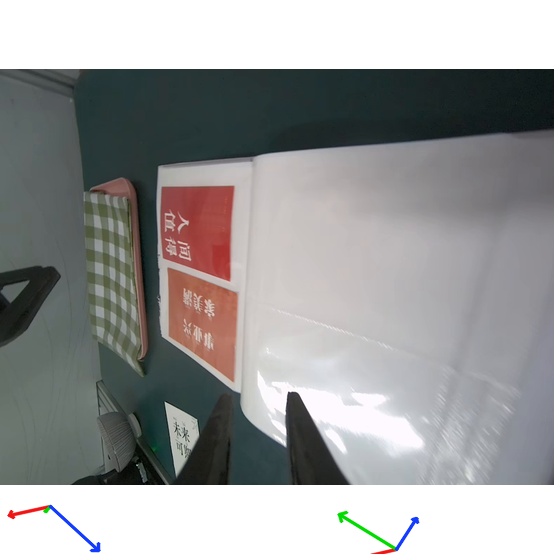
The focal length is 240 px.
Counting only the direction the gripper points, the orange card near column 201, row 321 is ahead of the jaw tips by 19 centimeters.
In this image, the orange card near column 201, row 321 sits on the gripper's left.
